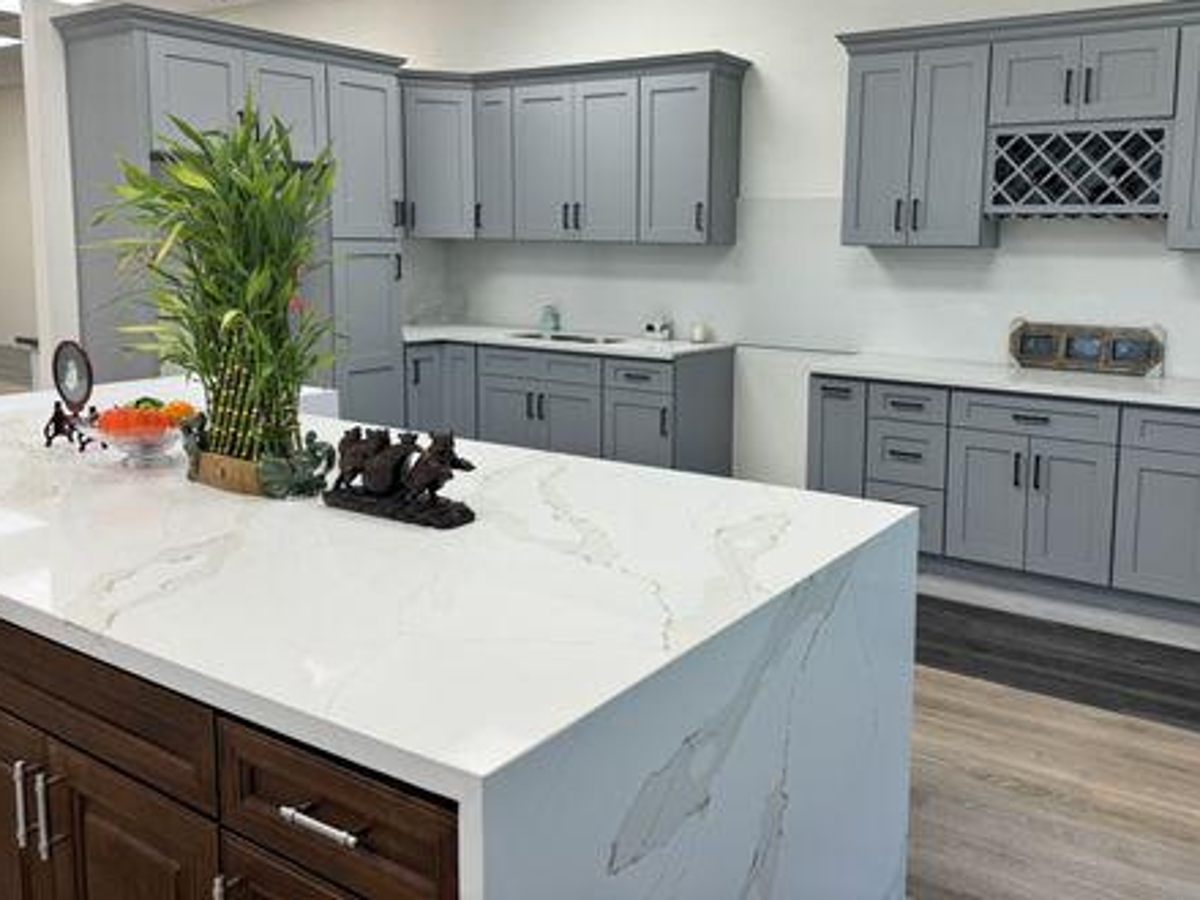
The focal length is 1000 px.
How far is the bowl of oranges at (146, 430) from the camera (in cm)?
219.1
